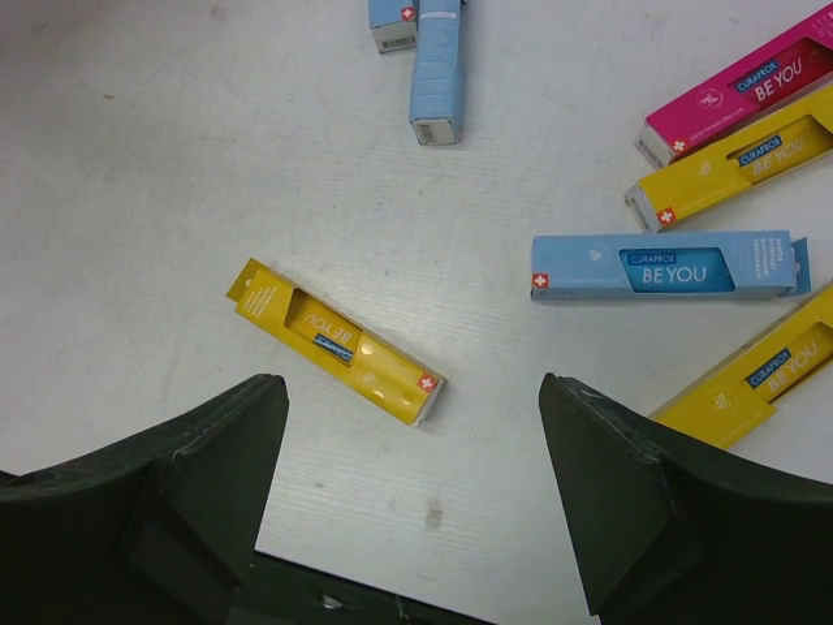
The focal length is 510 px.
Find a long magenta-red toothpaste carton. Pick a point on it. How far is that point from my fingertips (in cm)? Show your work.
Where the fingertips would meet: at (403, 375), depth ≈ 14.9 cm
Long magenta-red toothpaste carton: at (785, 68), depth ≈ 33.7 cm
Ahead = object depth − fingertip depth = 33.7 − 14.9 = 18.8 cm
Right of the fingertips ≈ 25.1 cm
Down from the fingertips ≈ -18.0 cm
Straight-line distance = √(ahead² + right² + down²) = √(18.8² + 25.1² + (-18.0)²) = 36.2 cm
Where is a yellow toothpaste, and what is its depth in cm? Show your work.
Location: (383, 374)
Edge pixels: (319, 366), (348, 320)
Apparent size = √((348 − 319)² + (366 − 320)²) = 54 px
Physical size ≈ 3.9 cm
Distance = focal length × physical size / apparent size = 510 × 3.9 / 54 = 36.8 cm
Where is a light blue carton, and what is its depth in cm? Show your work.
Location: (730, 266)
Edge pixels: (532, 264), (808, 264)
Apparent size = 808 − 532 = 276 px
Physical size ≈ 17.2 cm
Distance = focal length × physical size / apparent size = 510 × 17.2 / 276 = 31.8 cm
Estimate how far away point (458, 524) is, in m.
0.351
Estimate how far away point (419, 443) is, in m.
0.366
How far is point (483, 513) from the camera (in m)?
0.349
